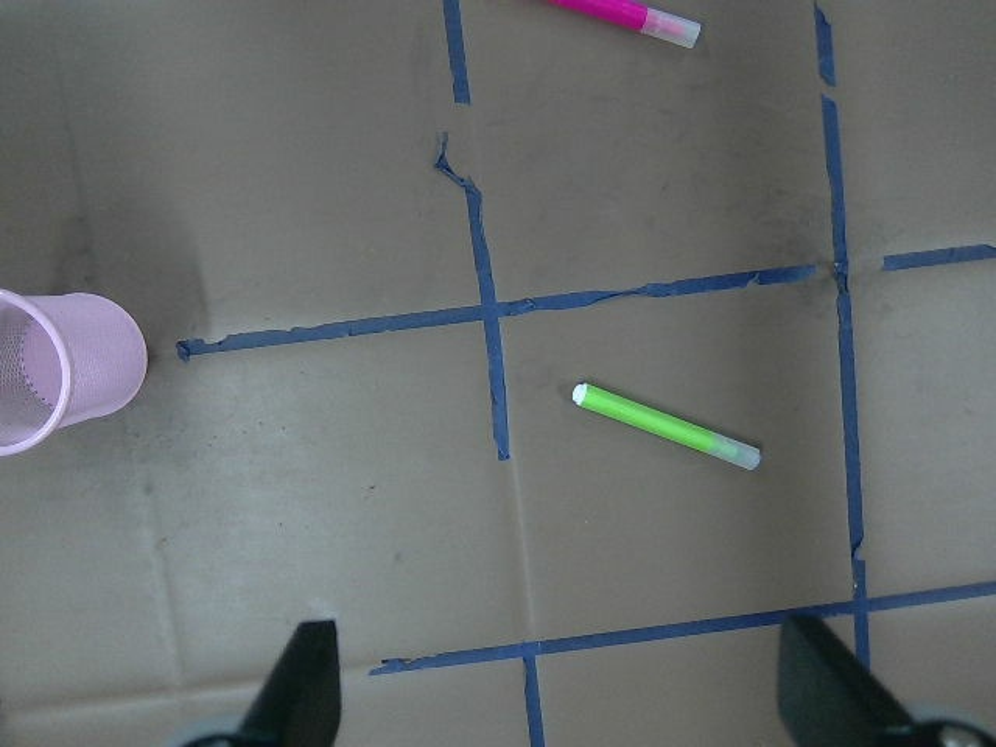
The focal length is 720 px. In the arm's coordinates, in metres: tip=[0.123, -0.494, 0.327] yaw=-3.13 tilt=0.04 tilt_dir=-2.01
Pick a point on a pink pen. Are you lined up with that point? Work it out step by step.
Pink pen: at (651, 22)
Going straight down, the gripper lands at: (512, 432)
Gap right in the picture ≈ 0.092 m
Gap up in the picture ≈ 0.262 m
Picture right, in the arm's axes = (cos(yaw), sin(yaw)) = (cos(-3.13), sin(-3.13)) = (-1.000, -0.012)
Picture up, in the arm's axes = (-sin(yaw), cos(yaw)) = (0.012, -1.000)
Move = gap right · picture right + gap up · picture up = 0.092 · (-1.000, -0.012) + 0.262 · (0.012, -1.000) = (-0.089, -0.263) m
Goal = tip + move = (0.123, -0.494) + (-0.089, -0.263) = (0.034, -0.757) m
Length of the move = √((-0.089)² + (-0.263)²) = 0.278 m
Lined up (within 0.02 m)? 0.278 ≥ 0.02, so no
